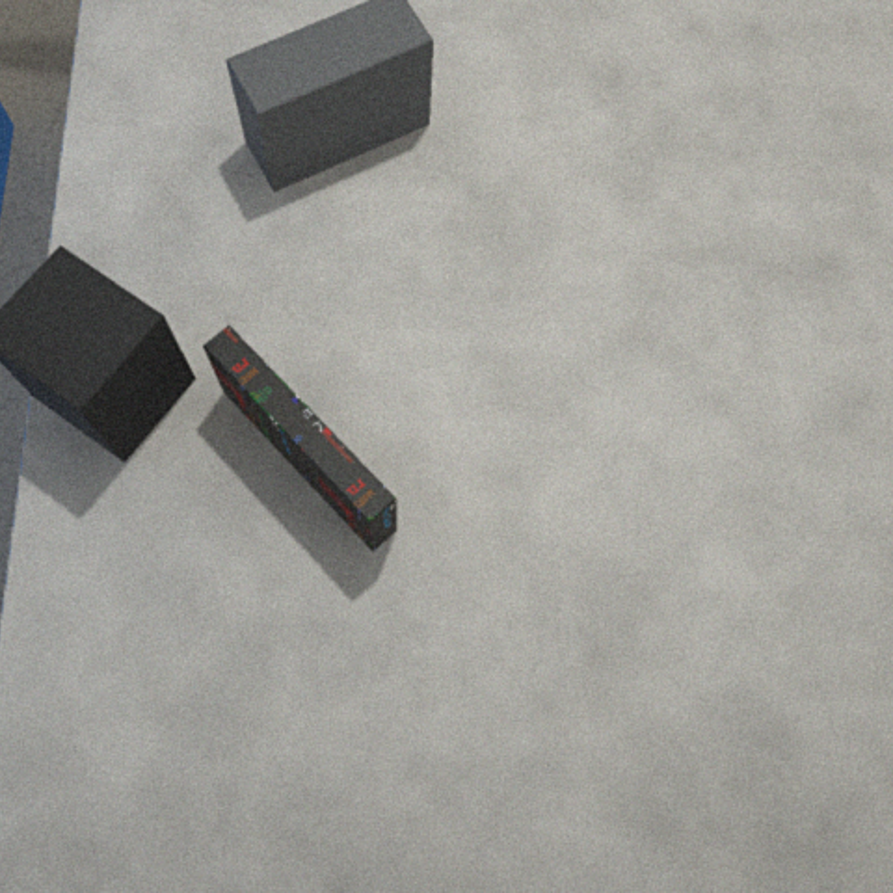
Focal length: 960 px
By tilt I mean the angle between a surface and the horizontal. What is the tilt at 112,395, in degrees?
90

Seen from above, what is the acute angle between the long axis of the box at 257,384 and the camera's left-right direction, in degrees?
46

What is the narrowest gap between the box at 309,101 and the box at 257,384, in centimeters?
13.3

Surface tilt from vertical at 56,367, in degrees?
90

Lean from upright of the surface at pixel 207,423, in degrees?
90

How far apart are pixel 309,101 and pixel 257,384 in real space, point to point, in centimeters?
18.7

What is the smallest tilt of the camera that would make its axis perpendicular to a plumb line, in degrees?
71

